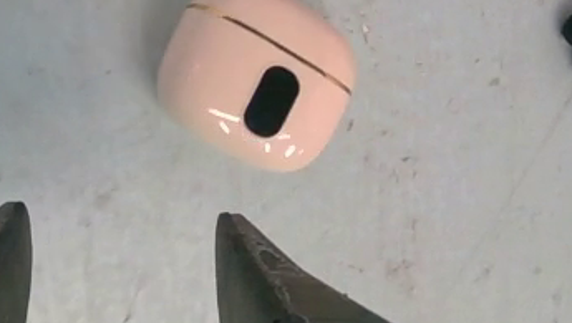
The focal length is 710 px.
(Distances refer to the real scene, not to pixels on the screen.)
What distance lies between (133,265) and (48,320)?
28 millimetres

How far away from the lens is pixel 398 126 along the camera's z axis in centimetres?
24.3

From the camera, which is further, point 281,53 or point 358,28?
point 358,28

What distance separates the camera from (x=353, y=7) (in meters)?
0.226

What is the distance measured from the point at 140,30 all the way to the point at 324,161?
0.074 metres

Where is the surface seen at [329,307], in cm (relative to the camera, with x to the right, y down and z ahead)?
(0.5, 2.0, 10.0)

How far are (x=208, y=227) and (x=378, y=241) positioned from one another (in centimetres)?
6.4

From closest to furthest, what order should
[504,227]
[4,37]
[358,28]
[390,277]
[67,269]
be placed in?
1. [4,37]
2. [67,269]
3. [358,28]
4. [390,277]
5. [504,227]

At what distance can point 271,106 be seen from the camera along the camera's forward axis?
0.616 feet

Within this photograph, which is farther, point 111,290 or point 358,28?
point 358,28

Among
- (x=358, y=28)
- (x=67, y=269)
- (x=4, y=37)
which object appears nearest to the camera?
(x=4, y=37)

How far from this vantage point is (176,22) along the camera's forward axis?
194 mm

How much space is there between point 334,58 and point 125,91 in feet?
0.186

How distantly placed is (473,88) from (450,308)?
0.256ft

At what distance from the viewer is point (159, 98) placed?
0.639 ft

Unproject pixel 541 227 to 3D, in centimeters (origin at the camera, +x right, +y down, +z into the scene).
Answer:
(9.1, 2.4, 28.9)

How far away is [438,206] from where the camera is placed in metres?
0.259

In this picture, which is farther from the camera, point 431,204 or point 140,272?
point 431,204

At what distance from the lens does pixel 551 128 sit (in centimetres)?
28.2

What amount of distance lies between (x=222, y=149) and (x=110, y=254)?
0.043 meters

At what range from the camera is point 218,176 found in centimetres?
21.0

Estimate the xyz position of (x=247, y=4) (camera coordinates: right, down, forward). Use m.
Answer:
(-0.010, -0.040, 0.182)

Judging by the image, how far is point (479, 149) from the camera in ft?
0.870
